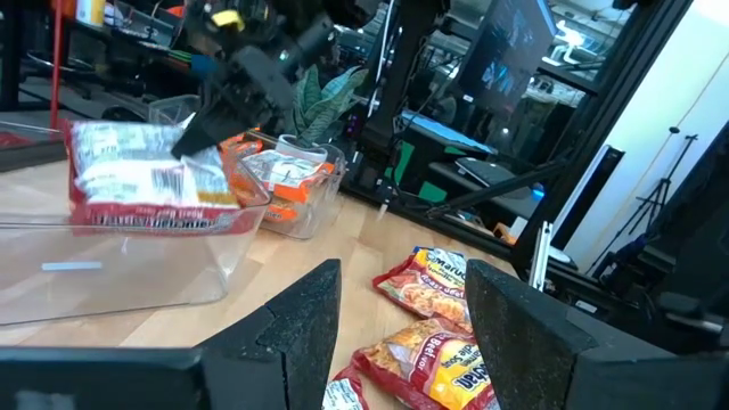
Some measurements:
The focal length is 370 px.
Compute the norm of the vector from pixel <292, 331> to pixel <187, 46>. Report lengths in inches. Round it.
My estimate is 94 inches.
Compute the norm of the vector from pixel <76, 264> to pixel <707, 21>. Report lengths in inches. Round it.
My estimate is 148 inches.
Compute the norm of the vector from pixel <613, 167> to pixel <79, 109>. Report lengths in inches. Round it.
My estimate is 159 inches.
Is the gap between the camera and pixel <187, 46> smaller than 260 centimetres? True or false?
true
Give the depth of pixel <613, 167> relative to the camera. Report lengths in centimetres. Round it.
Depth: 288 centimetres.
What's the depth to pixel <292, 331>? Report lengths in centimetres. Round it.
Approximately 6 centimetres.
